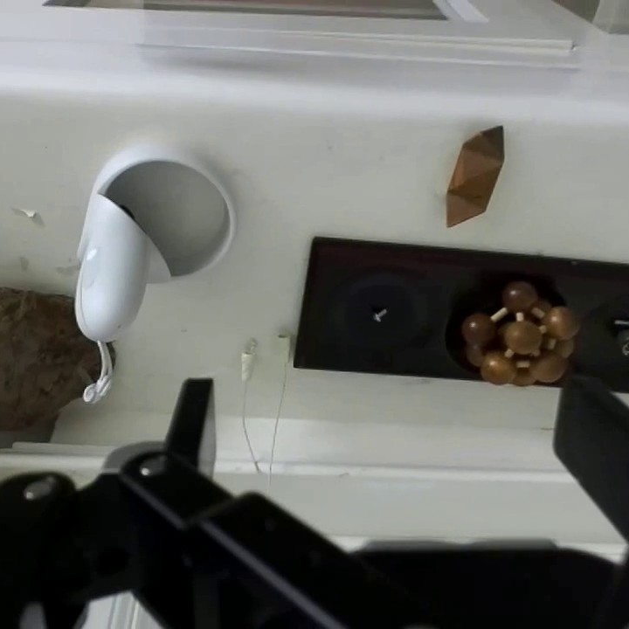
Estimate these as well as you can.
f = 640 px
The brown faceted block near x=480, y=160 is approximately 0.026m in width.
Along its longest axis, the brown faceted block near x=480, y=160 measures 0.060m.
The camera sees the brown faceted block near x=480, y=160 at a depth of 0.392m.
